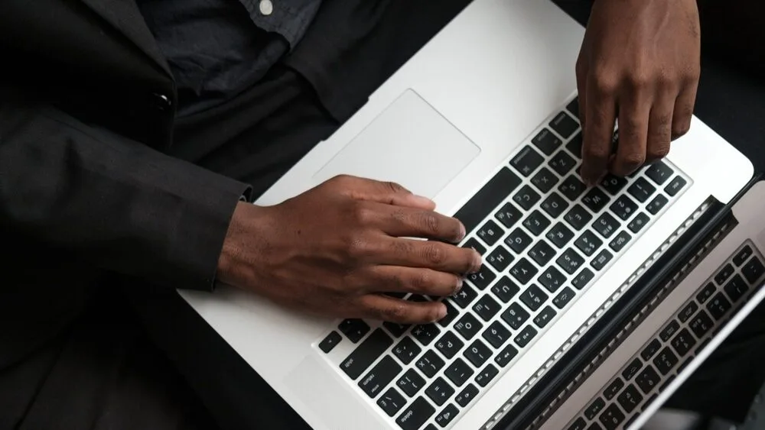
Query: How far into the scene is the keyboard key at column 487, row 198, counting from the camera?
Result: 84.4 centimeters
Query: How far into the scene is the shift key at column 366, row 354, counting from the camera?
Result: 82.5 centimeters
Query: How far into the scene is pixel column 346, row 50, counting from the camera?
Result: 95.6 centimeters
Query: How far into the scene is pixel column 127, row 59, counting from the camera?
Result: 82.1 centimeters
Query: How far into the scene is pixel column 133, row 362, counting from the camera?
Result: 94.8 centimeters
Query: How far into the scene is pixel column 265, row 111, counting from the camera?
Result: 94.6 centimeters
